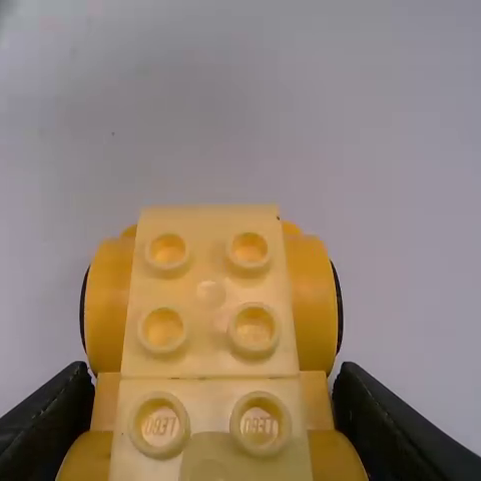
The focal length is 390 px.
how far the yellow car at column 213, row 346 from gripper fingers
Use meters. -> 0.031 metres
